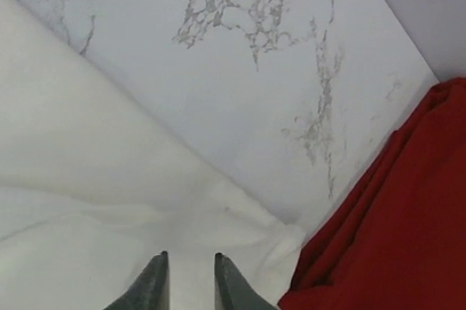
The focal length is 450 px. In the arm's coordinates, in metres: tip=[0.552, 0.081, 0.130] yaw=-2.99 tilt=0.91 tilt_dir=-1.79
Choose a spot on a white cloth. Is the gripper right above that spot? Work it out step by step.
White cloth: pixel (7, 191)
Where the gripper would land: (110, 235)
Gap right in the image ≈ -0.052 m
Gap up in the image ≈ 0.025 m
Image right, in the arm's axes = (cos(yaw), sin(yaw)) = (cos(-2.99), sin(-2.99)) = (-0.989, -0.151)
Image up, in the arm's axes = (-sin(yaw), cos(yaw)) = (0.151, -0.989)
Move = gap right * image right + gap up * image up = -0.052 * (-0.989, -0.151) + 0.025 * (0.151, -0.989) = (0.055, -0.017) m
Target = tip + move = (0.552, 0.081) + (0.055, -0.017) = (0.607, 0.064) m
Distance to move = sqrt(0.055^2 + (-0.017)^2) = 0.058 m
Lined up (within 0.02 m)? 0.058 >= 0.02, so no
